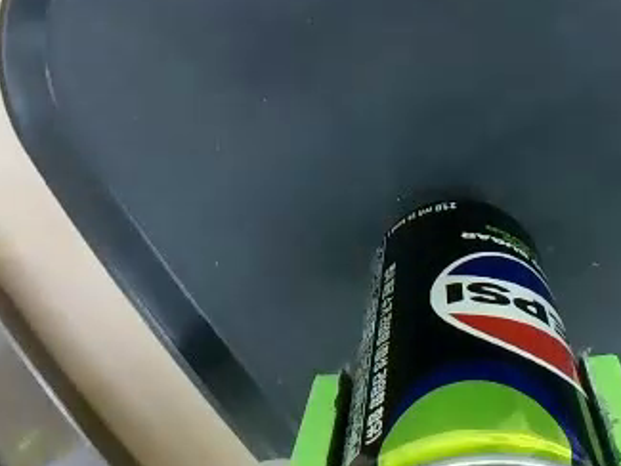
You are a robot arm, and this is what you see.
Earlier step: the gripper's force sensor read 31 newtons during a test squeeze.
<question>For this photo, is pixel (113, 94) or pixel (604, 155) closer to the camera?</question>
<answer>pixel (604, 155)</answer>
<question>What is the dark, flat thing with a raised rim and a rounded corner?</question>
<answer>A dark tray-like surface</answer>
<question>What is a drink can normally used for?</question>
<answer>It is used to store and drink a beverage.</answer>
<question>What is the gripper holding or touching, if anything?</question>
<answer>It has a black Pepsi can between its green jaws.</answer>
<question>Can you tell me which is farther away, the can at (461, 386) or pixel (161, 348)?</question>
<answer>pixel (161, 348)</answer>
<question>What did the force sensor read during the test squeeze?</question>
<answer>31 newtons</answer>
